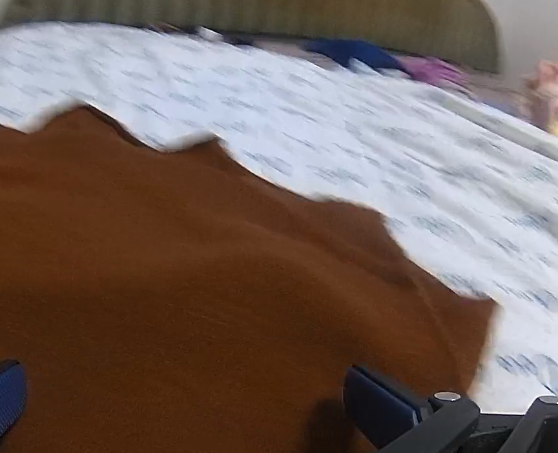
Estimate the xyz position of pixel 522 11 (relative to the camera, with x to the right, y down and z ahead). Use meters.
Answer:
(1.248, -1.051, 1.991)

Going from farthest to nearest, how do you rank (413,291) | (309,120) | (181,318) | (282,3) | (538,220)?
1. (282,3)
2. (309,120)
3. (538,220)
4. (413,291)
5. (181,318)

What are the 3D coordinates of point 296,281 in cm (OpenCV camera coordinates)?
(0.7, 2.2, 18.9)

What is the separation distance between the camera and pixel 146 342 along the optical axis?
16.6cm

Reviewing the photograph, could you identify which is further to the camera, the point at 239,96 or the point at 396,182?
the point at 239,96

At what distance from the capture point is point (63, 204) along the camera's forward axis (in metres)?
0.252

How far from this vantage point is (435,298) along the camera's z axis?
235 millimetres

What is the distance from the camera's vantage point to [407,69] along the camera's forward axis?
1194 millimetres

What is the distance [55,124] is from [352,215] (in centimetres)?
23.3

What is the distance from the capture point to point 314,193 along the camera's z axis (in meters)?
0.350

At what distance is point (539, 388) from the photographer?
20.4 cm

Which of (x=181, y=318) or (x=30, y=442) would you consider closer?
(x=30, y=442)

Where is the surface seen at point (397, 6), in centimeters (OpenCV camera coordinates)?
(47.9, -82.6, 165.9)

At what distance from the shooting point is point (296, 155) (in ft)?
1.355

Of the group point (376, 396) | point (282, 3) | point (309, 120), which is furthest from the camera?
point (282, 3)

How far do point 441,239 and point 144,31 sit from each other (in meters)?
0.599

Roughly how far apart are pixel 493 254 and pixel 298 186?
151mm

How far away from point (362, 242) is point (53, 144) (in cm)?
22.3

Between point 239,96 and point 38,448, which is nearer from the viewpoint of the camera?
point 38,448

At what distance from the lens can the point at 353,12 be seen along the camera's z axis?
157.0cm

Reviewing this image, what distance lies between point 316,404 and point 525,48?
2.428 meters

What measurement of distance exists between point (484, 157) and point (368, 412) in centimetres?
45.3

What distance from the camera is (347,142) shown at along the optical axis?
46.9cm
